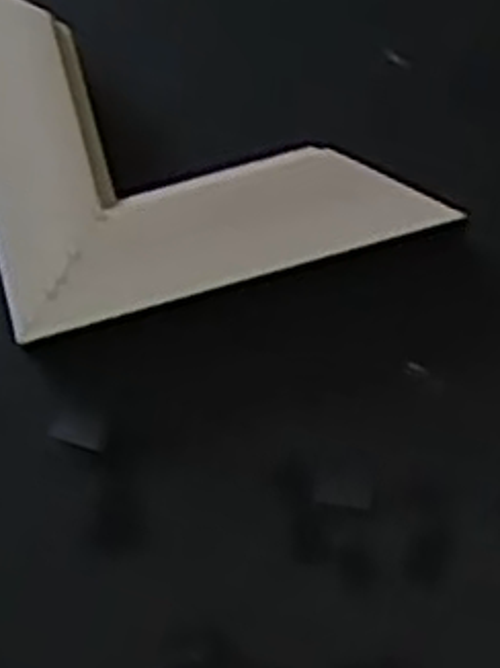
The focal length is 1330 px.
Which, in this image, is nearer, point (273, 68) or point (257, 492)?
point (257, 492)

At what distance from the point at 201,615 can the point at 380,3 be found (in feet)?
0.990

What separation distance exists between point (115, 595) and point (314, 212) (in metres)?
0.187

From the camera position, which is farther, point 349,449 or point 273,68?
point 273,68

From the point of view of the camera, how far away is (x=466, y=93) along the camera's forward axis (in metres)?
0.614

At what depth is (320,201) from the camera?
0.592 meters

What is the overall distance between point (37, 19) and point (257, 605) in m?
0.287

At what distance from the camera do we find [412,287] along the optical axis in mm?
586

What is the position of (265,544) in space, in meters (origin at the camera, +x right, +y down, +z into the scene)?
(0.007, 0.090, 0.566)

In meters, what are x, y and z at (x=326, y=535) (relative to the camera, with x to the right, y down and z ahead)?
(0.033, 0.086, 0.564)

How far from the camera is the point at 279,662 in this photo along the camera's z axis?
0.546m

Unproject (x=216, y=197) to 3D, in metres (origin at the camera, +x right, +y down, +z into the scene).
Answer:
(-0.014, -0.060, 0.599)

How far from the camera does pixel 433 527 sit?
0.561 m

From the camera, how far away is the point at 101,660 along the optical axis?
22.08 inches

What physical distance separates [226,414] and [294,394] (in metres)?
0.031

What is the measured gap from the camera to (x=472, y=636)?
1.776 ft

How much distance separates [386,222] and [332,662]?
0.627 feet

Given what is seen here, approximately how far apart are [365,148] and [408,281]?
65 mm

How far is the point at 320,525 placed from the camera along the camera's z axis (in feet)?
1.855

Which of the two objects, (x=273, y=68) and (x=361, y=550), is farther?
(x=273, y=68)

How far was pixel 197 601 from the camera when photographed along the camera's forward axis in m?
0.561
